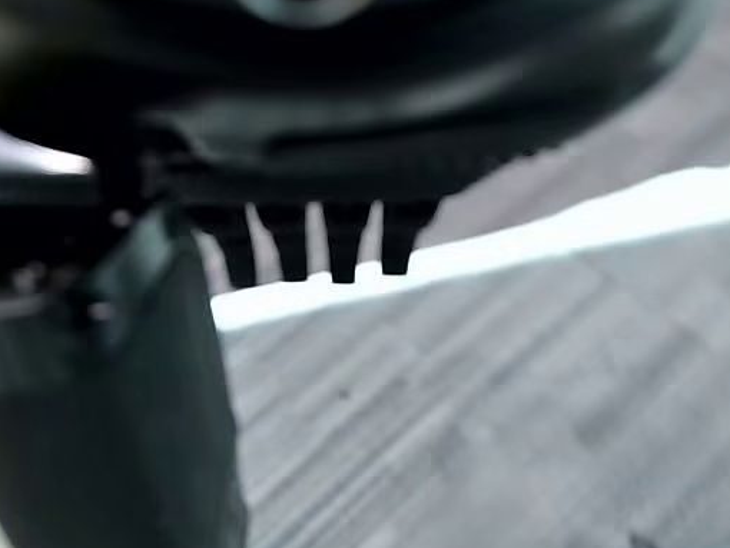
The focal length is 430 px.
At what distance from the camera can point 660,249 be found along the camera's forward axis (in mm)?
678

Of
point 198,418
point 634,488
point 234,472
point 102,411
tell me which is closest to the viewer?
point 102,411

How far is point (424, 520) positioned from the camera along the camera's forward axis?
1.776ft

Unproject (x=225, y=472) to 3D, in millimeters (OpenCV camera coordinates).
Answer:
(-36, 51, 107)

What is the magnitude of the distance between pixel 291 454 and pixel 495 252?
0.443m

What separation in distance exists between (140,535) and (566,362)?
629mm

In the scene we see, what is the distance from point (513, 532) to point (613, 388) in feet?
0.761

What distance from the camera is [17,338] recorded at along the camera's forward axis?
6.0cm

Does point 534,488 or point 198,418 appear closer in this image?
point 198,418

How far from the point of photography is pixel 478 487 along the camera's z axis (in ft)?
1.822

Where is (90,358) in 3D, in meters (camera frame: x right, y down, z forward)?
(-0.044, 0.014, 0.066)

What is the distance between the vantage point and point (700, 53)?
0.849 meters

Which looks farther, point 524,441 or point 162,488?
point 524,441

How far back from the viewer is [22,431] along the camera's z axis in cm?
6.6

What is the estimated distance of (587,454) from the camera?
563 millimetres

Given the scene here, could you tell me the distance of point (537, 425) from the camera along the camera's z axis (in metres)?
0.584

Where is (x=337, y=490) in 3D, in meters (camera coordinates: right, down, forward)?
(-0.039, 0.289, 0.566)

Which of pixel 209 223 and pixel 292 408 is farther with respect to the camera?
pixel 292 408

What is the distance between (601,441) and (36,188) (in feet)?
2.151

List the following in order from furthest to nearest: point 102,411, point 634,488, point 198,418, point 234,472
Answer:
point 634,488 → point 234,472 → point 198,418 → point 102,411

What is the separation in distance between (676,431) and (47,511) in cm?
68.4

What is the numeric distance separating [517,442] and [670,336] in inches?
10.25

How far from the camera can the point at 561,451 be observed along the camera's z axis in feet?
1.860
